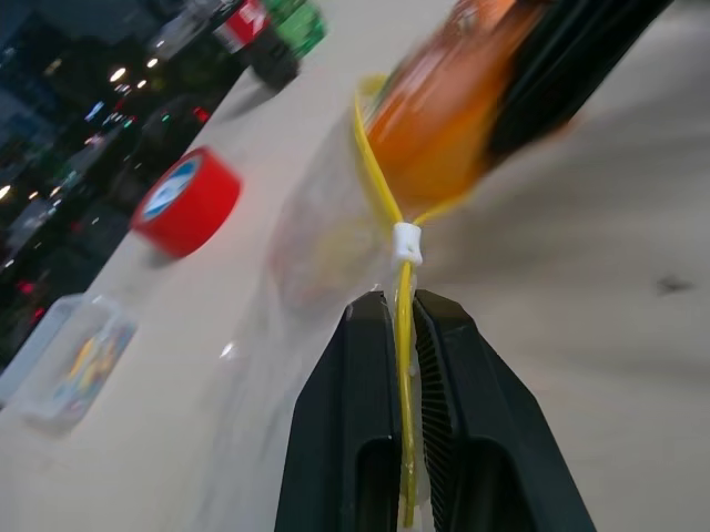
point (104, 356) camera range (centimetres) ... 37.0
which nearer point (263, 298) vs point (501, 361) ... point (501, 361)
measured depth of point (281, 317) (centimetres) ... 26.1
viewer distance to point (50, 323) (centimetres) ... 40.9
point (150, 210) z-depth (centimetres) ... 42.2
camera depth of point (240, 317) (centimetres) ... 29.1
